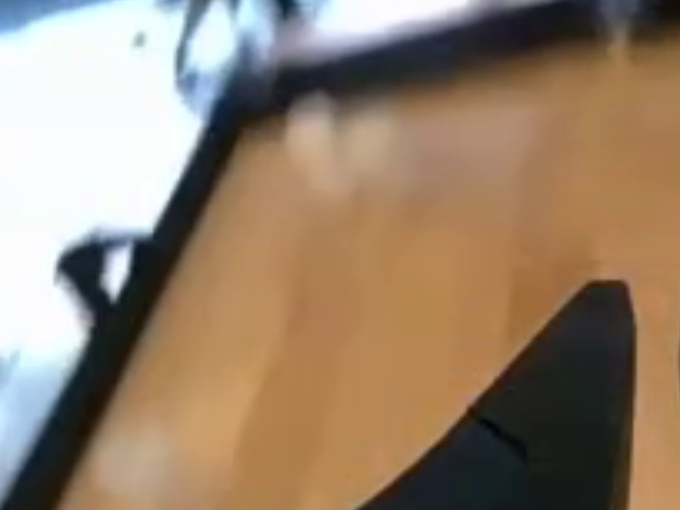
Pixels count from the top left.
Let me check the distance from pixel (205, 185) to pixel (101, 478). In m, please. about 0.269 m
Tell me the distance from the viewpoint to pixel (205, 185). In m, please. about 0.833 m
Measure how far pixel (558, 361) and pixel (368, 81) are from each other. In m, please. about 0.781 m
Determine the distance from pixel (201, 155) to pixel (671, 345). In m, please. about 0.445 m
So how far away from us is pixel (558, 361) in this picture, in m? about 0.084 m
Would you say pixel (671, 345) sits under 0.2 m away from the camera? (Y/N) N
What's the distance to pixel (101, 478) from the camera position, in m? about 0.627 m
